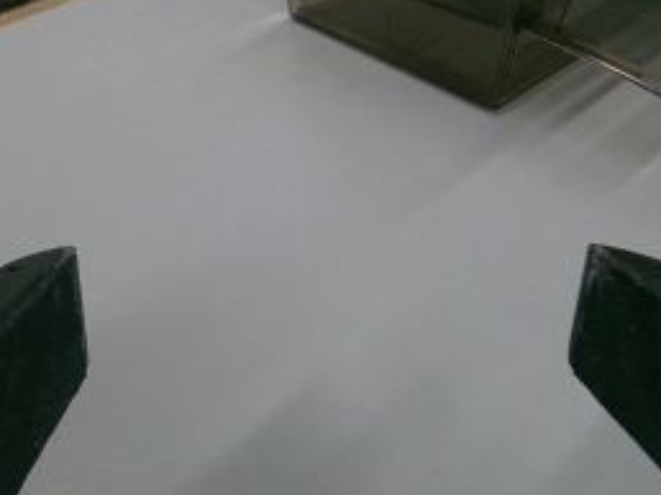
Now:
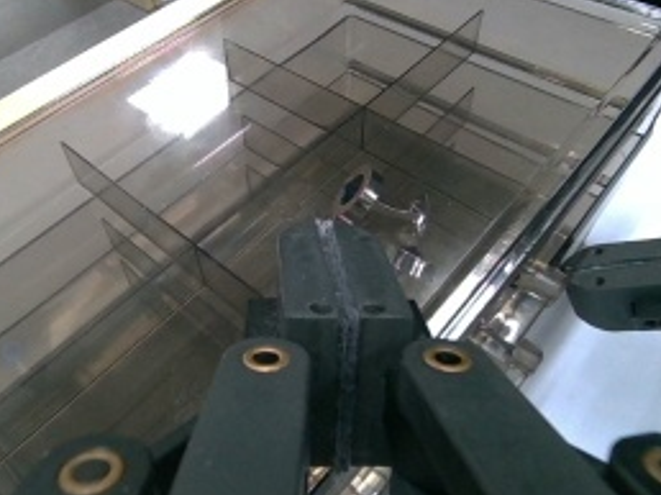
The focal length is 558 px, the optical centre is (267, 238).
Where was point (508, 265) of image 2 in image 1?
moved
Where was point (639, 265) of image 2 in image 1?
moved
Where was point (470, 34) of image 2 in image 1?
out of view
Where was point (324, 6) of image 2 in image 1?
out of view
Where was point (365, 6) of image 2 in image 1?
out of view
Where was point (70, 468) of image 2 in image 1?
on the gripper
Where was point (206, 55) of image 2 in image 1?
out of view
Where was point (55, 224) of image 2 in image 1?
out of view
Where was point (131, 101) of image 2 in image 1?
out of view
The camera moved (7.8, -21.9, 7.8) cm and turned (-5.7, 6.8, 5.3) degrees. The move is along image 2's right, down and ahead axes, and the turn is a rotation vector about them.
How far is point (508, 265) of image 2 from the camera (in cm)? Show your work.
Match in image 1: it moved, so can't triangulate
Depth by eye ≈ 12.0 cm
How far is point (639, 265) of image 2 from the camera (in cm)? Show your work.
Match in image 1: it moved, so can't triangulate
Depth by eye ≈ 16.1 cm
